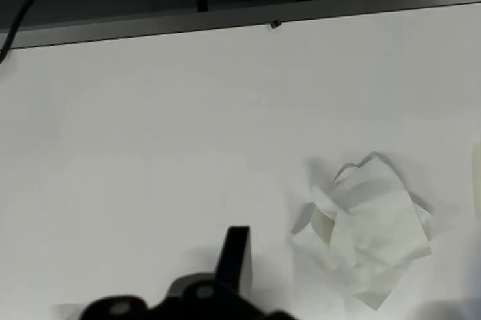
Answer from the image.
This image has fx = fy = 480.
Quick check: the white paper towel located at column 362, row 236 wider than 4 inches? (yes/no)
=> Yes
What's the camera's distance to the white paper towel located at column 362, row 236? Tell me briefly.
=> It's 20.0 inches away.
